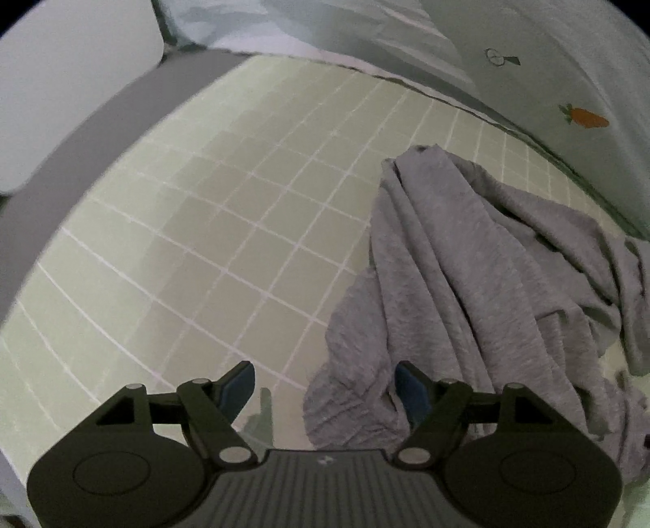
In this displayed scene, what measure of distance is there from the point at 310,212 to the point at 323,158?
65 millimetres

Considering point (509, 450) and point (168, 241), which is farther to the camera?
point (168, 241)

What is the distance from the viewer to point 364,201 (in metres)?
0.24

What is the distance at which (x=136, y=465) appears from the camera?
0.157ft

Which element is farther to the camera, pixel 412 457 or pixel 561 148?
pixel 561 148

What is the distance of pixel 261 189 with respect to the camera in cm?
23.7

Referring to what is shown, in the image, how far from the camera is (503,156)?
0.970ft

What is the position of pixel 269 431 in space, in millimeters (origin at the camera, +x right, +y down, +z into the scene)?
(-36, 84, 168)

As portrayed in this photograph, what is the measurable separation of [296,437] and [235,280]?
0.11m

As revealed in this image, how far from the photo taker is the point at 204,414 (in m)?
0.08

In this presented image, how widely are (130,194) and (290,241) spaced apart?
0.532ft

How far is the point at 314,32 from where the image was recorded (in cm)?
33.5

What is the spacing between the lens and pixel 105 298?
0.617 ft

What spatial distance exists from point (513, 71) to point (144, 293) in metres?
0.45

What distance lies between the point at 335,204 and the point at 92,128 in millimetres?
352

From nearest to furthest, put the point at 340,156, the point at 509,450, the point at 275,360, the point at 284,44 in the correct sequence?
the point at 509,450, the point at 275,360, the point at 340,156, the point at 284,44

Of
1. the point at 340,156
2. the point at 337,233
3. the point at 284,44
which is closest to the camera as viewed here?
the point at 337,233

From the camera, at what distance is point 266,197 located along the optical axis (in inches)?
9.23

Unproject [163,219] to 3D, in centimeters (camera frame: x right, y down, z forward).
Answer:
(-13.6, -5.9, 21.8)

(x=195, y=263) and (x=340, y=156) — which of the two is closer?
(x=195, y=263)

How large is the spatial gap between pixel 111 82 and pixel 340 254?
0.47 metres

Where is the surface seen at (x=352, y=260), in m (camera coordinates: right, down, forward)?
(0.017, -0.023, 0.219)

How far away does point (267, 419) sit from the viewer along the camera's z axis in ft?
0.56
